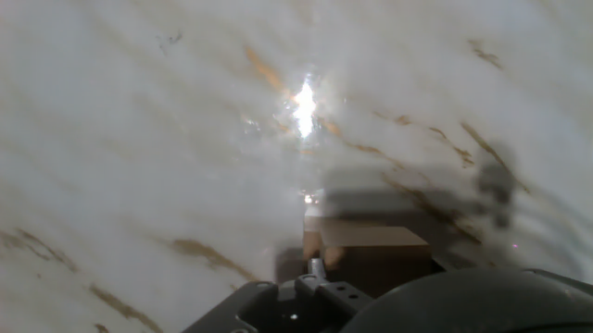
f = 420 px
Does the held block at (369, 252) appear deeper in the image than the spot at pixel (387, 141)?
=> Nope.
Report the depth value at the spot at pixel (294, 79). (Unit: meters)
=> It's 0.317 m away.
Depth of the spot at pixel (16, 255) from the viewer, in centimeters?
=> Looks like 32.7 cm.
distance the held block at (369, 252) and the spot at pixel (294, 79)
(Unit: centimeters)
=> I get 17.4 cm.
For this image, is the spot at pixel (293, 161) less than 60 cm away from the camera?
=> Yep.
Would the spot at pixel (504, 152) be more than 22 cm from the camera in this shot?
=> Yep.
